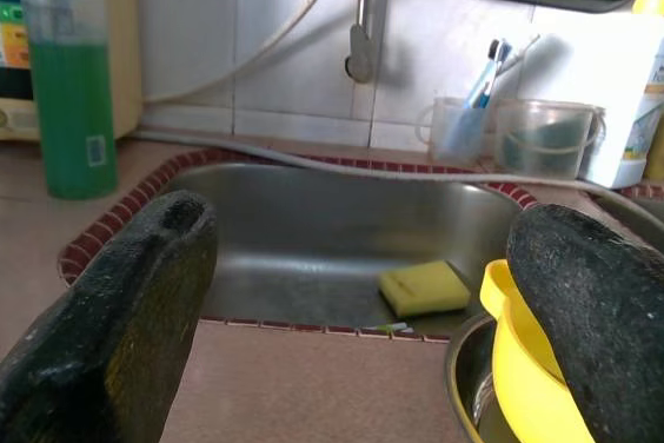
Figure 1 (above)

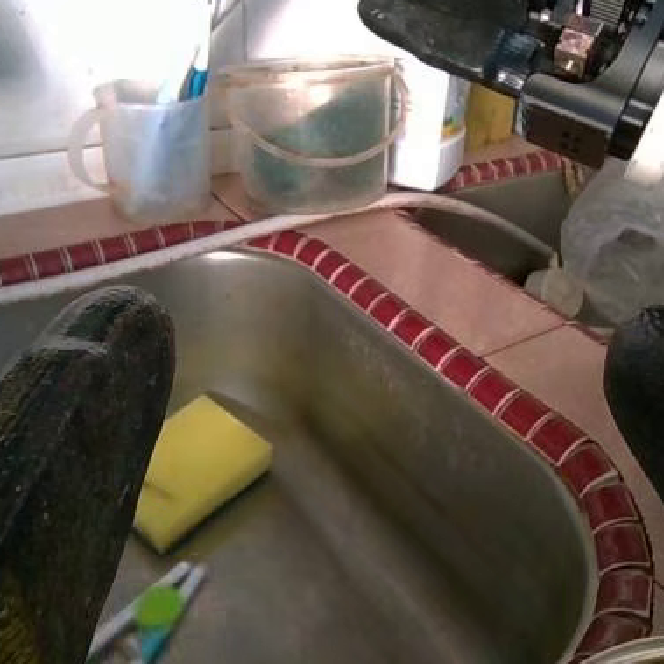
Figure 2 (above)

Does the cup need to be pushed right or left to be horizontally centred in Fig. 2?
Right
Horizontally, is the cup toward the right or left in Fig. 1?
Right
